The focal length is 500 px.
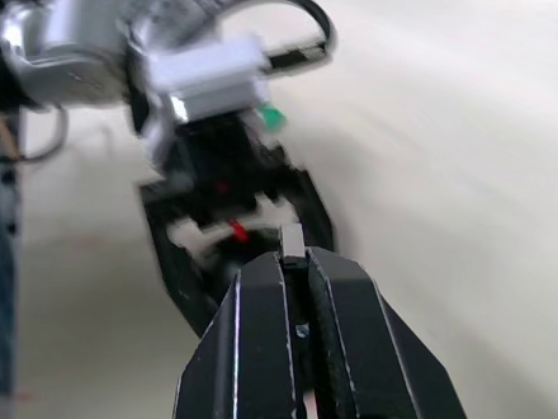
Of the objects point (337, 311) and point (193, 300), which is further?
point (193, 300)

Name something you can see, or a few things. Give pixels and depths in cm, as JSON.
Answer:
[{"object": "receiver", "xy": [292, 239], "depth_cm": 10.0}]

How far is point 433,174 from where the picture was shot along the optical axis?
12.77 inches

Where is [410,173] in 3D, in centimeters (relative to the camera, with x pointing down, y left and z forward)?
(-2.4, -8.4, 32.9)

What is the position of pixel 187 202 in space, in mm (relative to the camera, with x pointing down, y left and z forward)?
(-4, 45, 243)

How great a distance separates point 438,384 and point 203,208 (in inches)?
7.69

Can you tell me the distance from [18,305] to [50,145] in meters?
0.200

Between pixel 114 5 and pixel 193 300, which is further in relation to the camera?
pixel 114 5

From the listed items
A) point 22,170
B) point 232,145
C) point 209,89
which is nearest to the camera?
point 209,89

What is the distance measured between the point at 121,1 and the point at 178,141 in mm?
116

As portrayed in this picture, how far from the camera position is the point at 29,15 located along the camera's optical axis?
0.961ft

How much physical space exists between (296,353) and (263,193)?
195 millimetres

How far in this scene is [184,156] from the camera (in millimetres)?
235

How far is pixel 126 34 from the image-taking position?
282 millimetres

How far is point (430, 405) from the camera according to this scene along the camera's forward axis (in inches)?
2.45

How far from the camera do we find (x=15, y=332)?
256 millimetres

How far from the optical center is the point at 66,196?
1.178ft

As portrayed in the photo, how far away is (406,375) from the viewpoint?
0.212 feet
